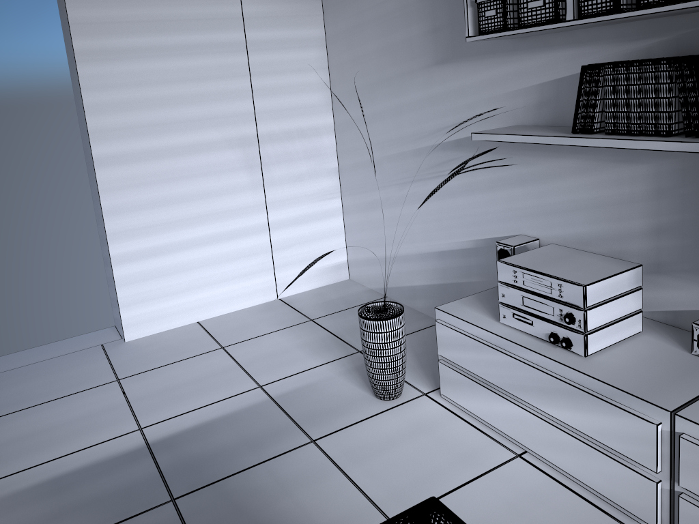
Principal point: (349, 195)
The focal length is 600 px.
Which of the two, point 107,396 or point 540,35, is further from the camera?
point 107,396

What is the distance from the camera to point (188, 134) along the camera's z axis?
3895 mm

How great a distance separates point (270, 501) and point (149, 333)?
1973 millimetres

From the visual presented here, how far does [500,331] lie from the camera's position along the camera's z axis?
2.45 m

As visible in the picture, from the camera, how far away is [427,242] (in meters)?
3.67

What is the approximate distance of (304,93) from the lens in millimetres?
4272

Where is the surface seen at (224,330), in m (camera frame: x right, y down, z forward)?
(-0.81, 0.87, 3.88)

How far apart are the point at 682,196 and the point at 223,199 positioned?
278 cm

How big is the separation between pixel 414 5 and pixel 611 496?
2531mm

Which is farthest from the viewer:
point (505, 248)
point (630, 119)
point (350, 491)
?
point (505, 248)

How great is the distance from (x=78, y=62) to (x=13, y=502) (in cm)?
231

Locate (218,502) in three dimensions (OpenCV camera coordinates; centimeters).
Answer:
(-49, 116, 226)

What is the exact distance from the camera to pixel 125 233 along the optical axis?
3.77m

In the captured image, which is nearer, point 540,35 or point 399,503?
point 399,503

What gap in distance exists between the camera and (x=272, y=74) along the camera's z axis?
414 cm

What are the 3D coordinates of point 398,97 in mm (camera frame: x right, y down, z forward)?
(297, -597, 3667)

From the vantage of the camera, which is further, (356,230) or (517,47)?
(356,230)

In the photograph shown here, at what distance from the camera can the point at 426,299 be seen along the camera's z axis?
3785 mm

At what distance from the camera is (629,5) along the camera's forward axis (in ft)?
6.66

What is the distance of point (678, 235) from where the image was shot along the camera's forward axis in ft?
7.42

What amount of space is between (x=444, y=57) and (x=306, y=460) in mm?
2100

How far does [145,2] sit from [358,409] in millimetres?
2671

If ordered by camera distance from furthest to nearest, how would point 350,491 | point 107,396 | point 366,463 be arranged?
1. point 107,396
2. point 366,463
3. point 350,491
